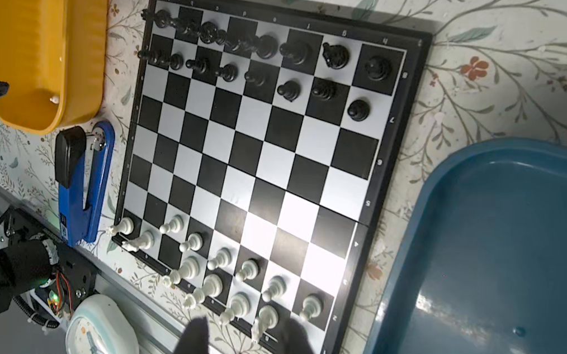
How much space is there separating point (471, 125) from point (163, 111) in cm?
28.1

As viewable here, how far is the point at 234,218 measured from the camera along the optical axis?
0.36 meters

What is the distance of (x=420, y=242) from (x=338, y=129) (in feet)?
0.32

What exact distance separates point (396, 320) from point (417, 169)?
0.360 feet

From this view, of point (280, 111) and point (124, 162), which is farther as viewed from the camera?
point (124, 162)

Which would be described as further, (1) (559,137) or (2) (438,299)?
(2) (438,299)

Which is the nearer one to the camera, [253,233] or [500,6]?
[500,6]

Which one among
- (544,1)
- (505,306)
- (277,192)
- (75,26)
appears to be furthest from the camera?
(75,26)

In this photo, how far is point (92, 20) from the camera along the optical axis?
39.5cm

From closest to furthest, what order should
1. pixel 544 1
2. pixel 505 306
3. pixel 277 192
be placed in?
1. pixel 544 1
2. pixel 505 306
3. pixel 277 192

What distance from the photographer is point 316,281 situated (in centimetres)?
33.6

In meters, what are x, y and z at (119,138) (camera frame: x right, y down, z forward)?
(-0.203, -0.045, 0.441)

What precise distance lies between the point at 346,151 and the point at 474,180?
0.09 metres

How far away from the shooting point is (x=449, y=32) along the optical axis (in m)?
0.28

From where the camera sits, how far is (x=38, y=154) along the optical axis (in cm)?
51.9

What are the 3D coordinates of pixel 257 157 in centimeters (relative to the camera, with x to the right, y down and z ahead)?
(-2.6, -1.8, 34.2)

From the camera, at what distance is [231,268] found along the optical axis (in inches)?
14.67

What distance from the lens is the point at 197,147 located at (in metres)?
0.37

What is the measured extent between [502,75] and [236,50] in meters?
0.21

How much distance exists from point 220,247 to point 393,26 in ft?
0.80

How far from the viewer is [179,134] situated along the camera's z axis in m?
0.38

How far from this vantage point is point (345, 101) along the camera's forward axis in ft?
0.99

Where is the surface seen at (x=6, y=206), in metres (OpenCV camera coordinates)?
(-0.452, 0.045, 0.581)
